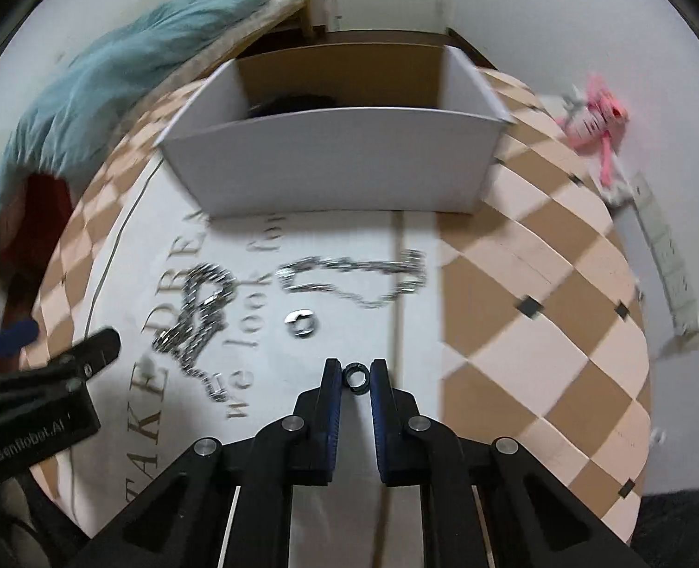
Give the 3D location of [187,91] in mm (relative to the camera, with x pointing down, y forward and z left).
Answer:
(-294, 307, 247)

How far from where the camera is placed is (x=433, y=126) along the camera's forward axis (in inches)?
4.33

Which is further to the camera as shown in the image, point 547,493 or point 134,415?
point 134,415

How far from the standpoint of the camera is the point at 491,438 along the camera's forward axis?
0.357 feet

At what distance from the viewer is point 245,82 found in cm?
18.4

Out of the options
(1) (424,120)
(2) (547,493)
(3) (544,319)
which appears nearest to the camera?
(2) (547,493)

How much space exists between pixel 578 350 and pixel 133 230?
0.325 meters

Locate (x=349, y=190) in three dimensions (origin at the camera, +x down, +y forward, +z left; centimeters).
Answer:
(-5.2, 15.4, 0.0)

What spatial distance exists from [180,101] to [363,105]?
28.5 centimetres

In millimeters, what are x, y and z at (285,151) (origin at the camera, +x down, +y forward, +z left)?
(-65, 128, 31)

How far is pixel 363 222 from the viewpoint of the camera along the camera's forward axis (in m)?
0.165

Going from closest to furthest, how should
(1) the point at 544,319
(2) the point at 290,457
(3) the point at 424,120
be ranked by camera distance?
(2) the point at 290,457
(3) the point at 424,120
(1) the point at 544,319

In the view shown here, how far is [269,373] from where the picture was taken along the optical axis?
0.131m

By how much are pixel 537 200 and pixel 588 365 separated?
0.391ft

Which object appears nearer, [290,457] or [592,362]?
[290,457]

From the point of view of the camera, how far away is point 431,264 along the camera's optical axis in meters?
0.150

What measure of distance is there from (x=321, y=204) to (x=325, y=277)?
47 millimetres

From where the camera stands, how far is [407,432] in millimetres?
69

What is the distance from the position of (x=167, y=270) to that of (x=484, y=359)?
0.645ft

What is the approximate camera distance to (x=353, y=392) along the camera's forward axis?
0.410 ft

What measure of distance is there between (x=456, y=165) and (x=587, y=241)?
121mm

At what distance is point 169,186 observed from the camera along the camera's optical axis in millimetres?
201
